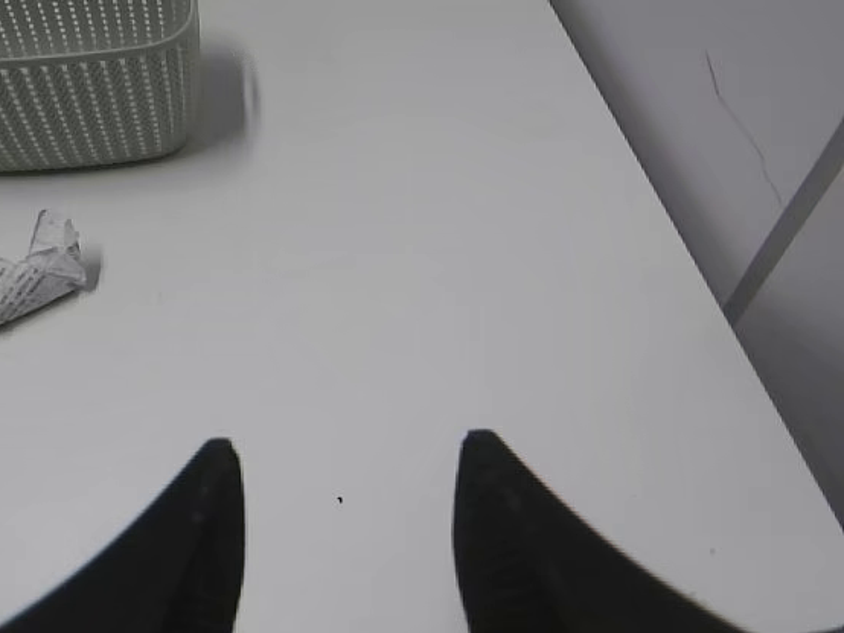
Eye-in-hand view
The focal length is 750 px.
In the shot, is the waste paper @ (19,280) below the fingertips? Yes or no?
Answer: No.
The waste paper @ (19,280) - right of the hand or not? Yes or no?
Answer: No.
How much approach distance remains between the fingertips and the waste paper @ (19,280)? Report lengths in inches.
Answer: 11.6 inches.
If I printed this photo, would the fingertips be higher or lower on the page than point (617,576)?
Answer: Higher.
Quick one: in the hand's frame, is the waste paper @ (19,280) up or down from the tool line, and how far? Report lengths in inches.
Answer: 2.7 inches down.
